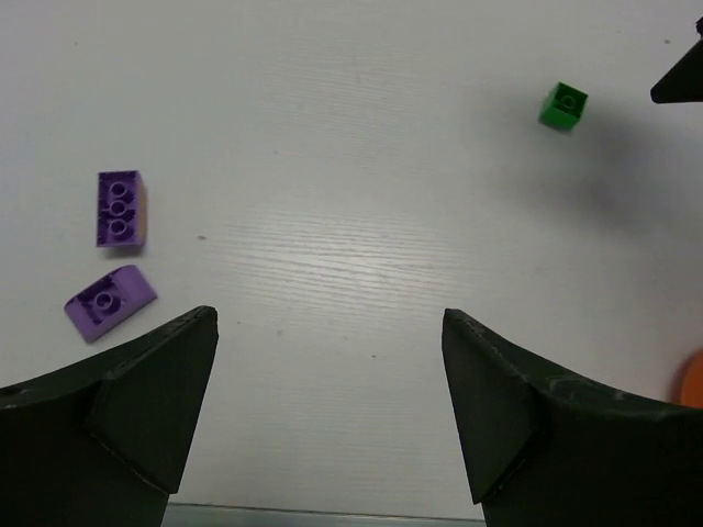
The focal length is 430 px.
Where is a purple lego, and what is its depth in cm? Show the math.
Position in the image: (121, 293)
Edge pixels: (96, 282), (123, 320)
Size in the image = sqrt((123 - 96)**2 + (320 - 282)**2) = 47 px
Actual size ~ 3.5 cm
Depth = focal length * actual size / size in the image = 430 * 3.5 / 47 = 32.0 cm
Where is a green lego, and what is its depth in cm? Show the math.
Position in the image: (565, 103)
Edge pixels: (554, 127), (572, 88)
Size in the image = sqrt((572 - 554)**2 + (127 - 88)**2) = 43 px
Actual size ~ 4.1 cm
Depth = focal length * actual size / size in the image = 430 * 4.1 / 43 = 41.0 cm
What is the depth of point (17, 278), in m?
0.346
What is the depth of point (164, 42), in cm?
40.5
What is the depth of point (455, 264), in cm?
38.2
